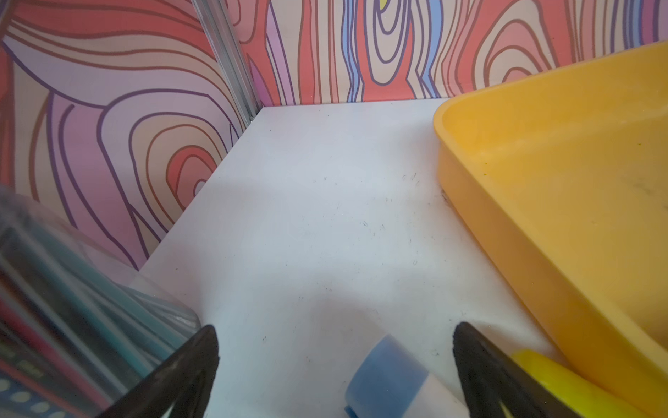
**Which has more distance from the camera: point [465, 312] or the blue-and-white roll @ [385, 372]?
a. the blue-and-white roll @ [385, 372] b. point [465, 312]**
b

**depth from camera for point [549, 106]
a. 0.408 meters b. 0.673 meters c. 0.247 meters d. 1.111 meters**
c

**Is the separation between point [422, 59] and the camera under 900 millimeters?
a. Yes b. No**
a

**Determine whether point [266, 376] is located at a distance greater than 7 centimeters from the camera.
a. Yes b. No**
a

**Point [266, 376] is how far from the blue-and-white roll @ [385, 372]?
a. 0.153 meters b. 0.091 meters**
b

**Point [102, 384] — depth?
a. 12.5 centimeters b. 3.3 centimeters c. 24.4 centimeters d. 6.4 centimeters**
a

